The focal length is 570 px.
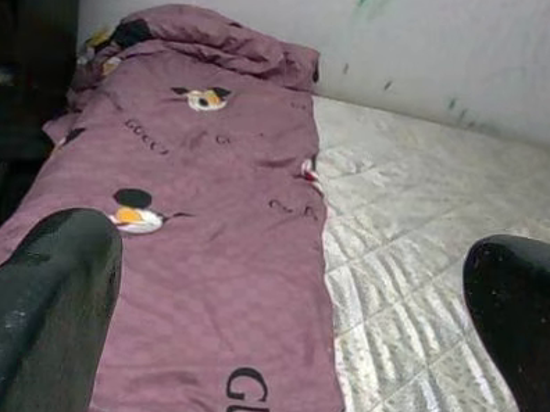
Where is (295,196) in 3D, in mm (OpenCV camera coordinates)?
(33, -16, 947)

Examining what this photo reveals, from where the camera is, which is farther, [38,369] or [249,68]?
[249,68]

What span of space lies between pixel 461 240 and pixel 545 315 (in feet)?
3.17

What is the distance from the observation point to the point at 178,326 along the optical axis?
2.051 feet

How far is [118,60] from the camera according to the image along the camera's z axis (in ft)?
4.23

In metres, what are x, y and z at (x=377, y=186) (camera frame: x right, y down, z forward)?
(0.198, -0.037, 1.105)

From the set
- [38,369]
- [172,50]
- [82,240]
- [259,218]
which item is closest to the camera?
[38,369]

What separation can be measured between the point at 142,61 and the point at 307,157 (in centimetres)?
48.4

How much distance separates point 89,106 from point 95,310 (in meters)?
1.08

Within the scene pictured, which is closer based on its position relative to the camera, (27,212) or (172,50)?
(27,212)

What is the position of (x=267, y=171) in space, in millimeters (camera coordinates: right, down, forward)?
(-14, -60, 990)

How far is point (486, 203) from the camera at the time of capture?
116.6cm

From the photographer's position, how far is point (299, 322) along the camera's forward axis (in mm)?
669

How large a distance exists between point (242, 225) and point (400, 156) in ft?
1.86

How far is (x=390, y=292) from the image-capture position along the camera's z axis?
0.81 meters

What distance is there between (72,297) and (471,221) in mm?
1077

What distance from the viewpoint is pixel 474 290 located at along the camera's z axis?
0.331 feet

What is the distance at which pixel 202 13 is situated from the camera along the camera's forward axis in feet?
4.46

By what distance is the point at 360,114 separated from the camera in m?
1.44

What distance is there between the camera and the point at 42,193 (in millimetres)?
808

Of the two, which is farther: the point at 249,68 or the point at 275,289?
the point at 249,68

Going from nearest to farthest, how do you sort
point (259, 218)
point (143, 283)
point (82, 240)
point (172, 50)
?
point (82, 240) < point (143, 283) < point (259, 218) < point (172, 50)

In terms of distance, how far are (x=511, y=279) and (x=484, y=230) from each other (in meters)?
1.03
